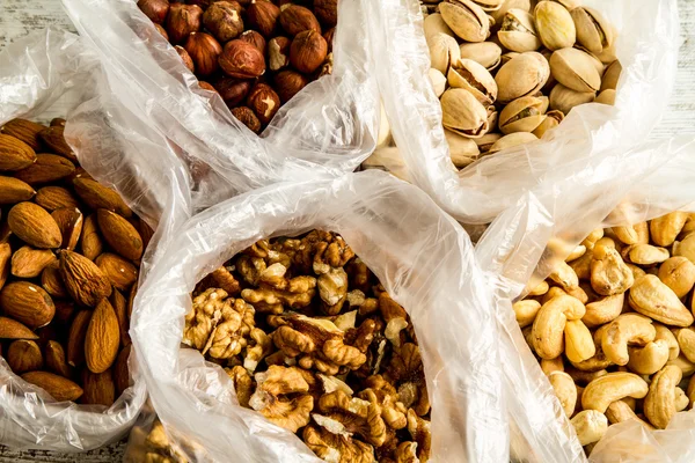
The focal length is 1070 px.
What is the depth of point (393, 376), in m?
0.328
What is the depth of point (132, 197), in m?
0.340
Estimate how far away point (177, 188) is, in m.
0.328
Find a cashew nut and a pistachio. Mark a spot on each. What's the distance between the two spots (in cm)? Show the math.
Cashew nut: at (613, 390), depth ~ 32.4 cm
Pistachio: at (521, 76), depth ~ 35.9 cm
Difference in the image plane ~ 10.3 cm
Depth difference = 35.9 - 32.4 = 3.5 cm
Straight-line distance = sqrt(difference in the image plane**2 + depth difference**2) = sqrt(10.3**2 + 3.5**2) = 10.9 cm
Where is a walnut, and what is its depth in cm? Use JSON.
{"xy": [283, 397], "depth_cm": 31.6}
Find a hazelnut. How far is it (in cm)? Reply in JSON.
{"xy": [242, 60], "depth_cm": 35.1}
